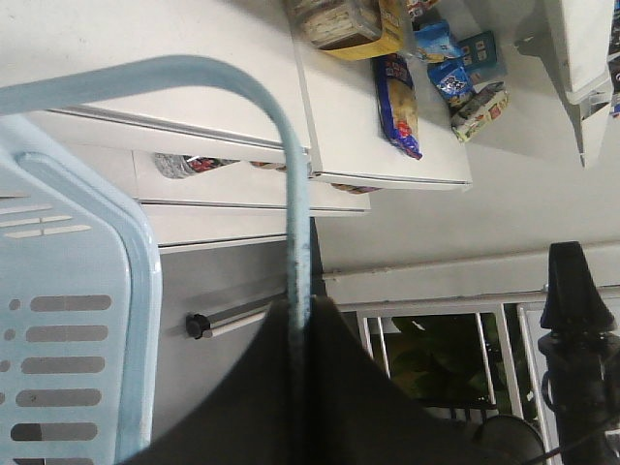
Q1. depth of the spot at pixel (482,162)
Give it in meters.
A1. Depth: 1.432 m.

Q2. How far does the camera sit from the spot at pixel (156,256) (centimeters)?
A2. About 28.6 cm from the camera.

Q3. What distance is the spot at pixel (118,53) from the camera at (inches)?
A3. 13.8 in from the camera.

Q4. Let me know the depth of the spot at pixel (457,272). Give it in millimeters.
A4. About 1495 mm.

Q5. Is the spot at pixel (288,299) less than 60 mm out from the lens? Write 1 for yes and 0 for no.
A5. 0

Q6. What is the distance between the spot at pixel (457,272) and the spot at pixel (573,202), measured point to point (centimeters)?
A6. It comes to 37.9 cm.

